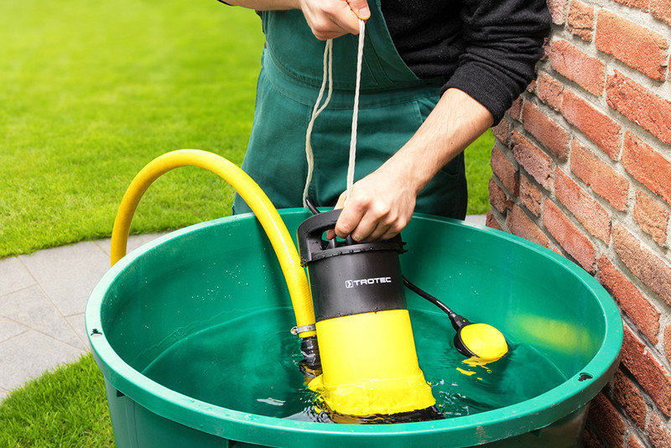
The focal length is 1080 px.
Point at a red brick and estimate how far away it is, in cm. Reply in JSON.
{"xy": [630, 299], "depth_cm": 153.5}
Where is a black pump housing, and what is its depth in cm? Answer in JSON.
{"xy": [350, 270], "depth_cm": 148.6}
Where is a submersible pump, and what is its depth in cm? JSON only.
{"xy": [361, 329], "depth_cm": 148.0}
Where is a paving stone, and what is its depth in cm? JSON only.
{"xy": [68, 273], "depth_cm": 244.4}
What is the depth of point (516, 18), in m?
1.610
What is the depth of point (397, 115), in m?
1.759
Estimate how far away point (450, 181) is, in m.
1.838
